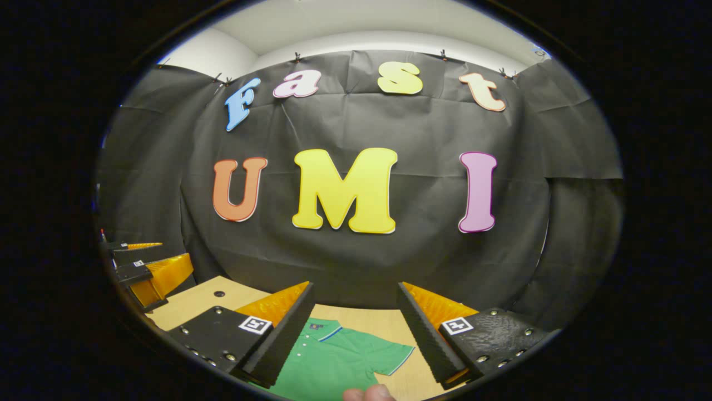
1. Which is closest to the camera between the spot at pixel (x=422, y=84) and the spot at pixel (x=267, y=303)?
The spot at pixel (x=267, y=303).
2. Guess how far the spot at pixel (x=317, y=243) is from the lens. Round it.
23 in.
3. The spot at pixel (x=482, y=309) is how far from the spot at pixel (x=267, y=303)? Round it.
35 in.
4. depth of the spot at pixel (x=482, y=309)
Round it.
20 in.
